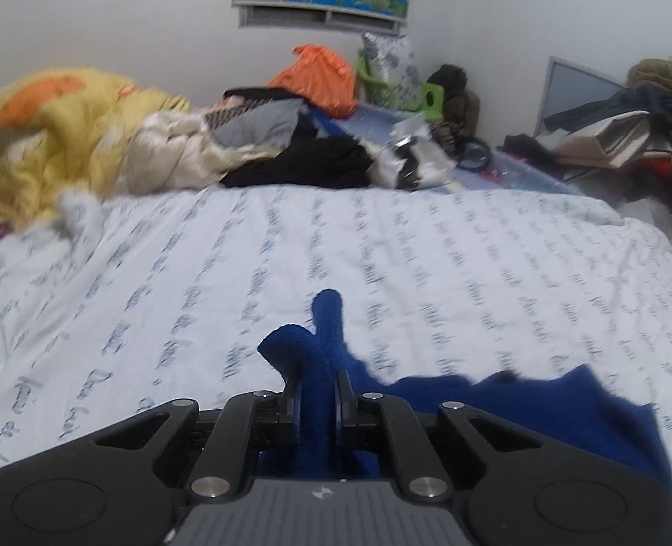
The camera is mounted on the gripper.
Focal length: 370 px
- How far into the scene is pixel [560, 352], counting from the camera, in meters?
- About 0.344 meters.
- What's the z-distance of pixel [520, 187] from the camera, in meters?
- About 0.781 meters.
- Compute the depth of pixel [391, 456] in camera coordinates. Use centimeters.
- About 6.9 centimeters.
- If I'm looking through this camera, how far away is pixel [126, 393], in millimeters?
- About 266 millimeters.
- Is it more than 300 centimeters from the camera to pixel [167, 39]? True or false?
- False.
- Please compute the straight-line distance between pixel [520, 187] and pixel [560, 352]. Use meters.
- About 0.557 meters.
